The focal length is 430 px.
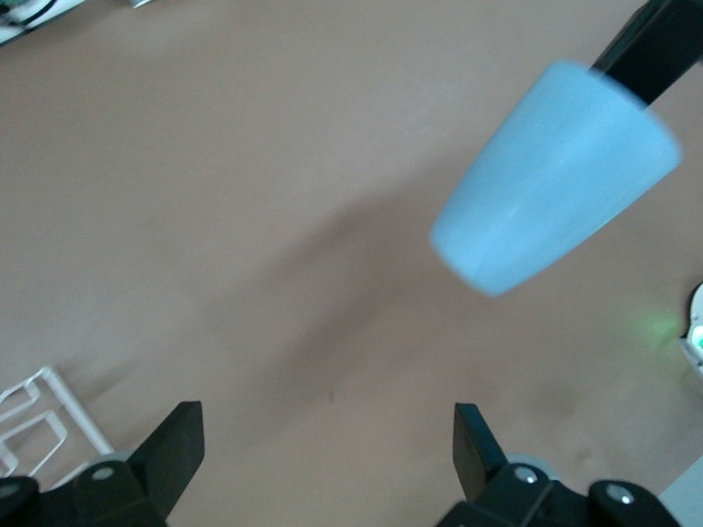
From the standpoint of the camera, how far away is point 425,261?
691mm

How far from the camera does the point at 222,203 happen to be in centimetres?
63.7

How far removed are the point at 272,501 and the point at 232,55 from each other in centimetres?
68.0

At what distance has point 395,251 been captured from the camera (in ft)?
2.24

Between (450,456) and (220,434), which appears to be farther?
(450,456)

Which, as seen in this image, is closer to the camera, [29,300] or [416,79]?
[29,300]

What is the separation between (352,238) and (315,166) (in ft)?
0.41

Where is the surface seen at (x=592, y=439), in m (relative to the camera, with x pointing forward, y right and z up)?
(0.739, 0.416, -0.301)

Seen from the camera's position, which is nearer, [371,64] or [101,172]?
[101,172]

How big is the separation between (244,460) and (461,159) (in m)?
0.58

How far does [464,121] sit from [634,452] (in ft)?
2.16

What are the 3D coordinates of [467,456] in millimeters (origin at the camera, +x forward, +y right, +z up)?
(133, 35, -59)

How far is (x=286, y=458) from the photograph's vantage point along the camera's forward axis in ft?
2.11

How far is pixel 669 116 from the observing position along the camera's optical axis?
2.567ft

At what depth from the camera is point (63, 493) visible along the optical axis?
0.342ft

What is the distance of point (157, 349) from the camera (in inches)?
24.22

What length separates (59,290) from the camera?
0.59 meters

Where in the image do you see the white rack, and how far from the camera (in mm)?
[38,422], 583 mm
